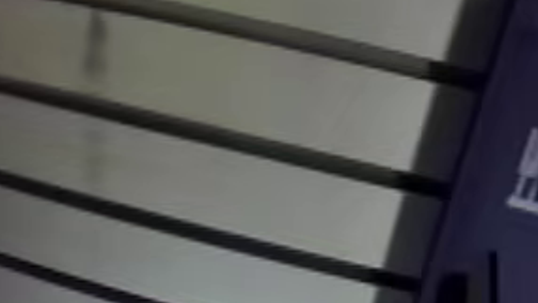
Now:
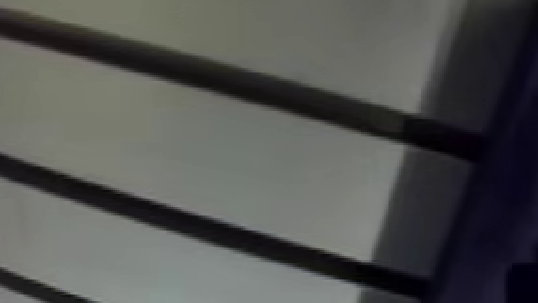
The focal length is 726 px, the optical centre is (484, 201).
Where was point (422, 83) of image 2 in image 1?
[445, 40]
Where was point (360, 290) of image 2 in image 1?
[401, 195]
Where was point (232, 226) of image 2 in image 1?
[308, 152]
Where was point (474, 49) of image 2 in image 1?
[475, 15]
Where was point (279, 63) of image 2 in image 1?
[348, 29]
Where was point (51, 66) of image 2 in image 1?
[180, 38]
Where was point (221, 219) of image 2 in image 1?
[301, 144]
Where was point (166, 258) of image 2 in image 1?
[257, 180]
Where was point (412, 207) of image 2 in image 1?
[437, 127]
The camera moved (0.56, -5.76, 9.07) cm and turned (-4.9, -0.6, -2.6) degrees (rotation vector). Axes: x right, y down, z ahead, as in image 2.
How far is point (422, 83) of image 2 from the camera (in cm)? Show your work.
Match in image 1: (445, 40)
Lens distortion: small
Corrected for the turn = (445, 40) rotated by (4.9, 0.6, 2.6) degrees = (461, -28)
Shift in y = -28 - 83 = -111 px
Pixels from centre = -28 - 201 = -229 px
Depth = (focal length * move down - pixels from centre * move ahead) / shift = (726 * (-5.76) - (-229) * 9.07) / (-111) = (-4181.76 - (-2077.03)) / (-111) = -2104.73 / (-111) = 19.0 cm
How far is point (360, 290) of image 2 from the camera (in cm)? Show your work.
Match in image 1: (401, 195)
Lens distortion: small
Corrected for the turn = (401, 195) rotated by (4.9, 0.6, 2.6) degrees = (410, 129)
Shift in y = 129 - 290 = -161 px
Pixels from centre = 129 - 201 = -72 px
Depth = (focal length * move down - pixels from centre * move ahead) / shift = (726 * (-5.76) - (-72) * 9.07) / (-161) = (-4181.76 - (-653.04)) / (-161) = -3528.72 / (-161) = 21.9 cm
